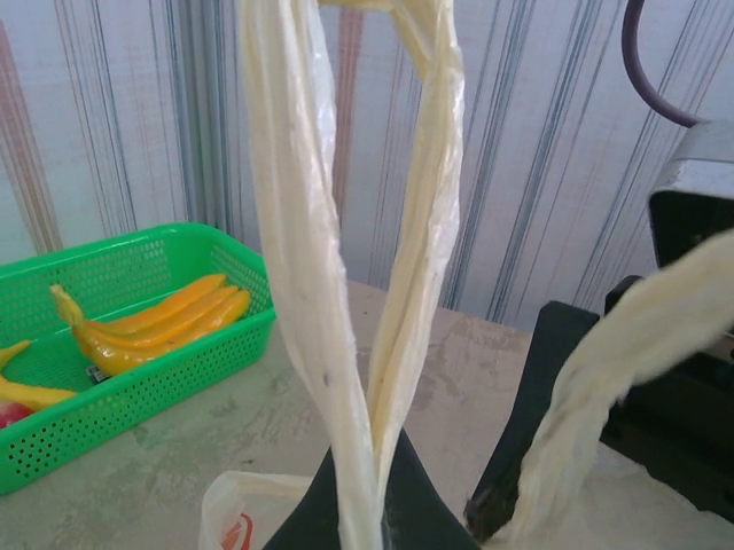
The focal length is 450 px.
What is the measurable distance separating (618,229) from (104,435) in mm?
669

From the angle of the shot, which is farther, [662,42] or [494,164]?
[494,164]

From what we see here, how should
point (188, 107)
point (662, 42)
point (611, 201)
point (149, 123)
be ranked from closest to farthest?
point (662, 42) → point (611, 201) → point (149, 123) → point (188, 107)

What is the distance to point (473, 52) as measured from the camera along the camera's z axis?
1.924 feet

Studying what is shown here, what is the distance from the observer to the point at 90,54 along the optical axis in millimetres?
569

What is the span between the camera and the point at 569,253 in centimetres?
65.5

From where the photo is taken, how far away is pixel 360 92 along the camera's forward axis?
2.174 feet

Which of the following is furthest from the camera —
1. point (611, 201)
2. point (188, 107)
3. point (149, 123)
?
point (188, 107)

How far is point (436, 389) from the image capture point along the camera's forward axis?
0.547 metres

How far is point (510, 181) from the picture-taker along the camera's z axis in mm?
641

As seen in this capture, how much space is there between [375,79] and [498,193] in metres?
0.243

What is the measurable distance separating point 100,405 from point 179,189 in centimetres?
48.1

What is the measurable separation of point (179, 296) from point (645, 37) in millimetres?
645

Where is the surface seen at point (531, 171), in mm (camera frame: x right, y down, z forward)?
(237, -141, 625)

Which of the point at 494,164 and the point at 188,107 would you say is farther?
the point at 188,107

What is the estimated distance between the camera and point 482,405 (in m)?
0.531

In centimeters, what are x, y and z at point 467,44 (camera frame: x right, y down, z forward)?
(13.8, -30.0, 58.4)

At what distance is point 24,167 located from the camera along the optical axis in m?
0.531

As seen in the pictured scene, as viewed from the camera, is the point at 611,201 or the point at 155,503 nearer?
the point at 155,503

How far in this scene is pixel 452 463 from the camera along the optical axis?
0.458m

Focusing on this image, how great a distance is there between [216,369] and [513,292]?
0.464 metres

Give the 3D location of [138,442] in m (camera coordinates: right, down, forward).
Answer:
(-0.223, 0.170, 0.441)

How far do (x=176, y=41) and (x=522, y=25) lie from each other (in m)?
0.511
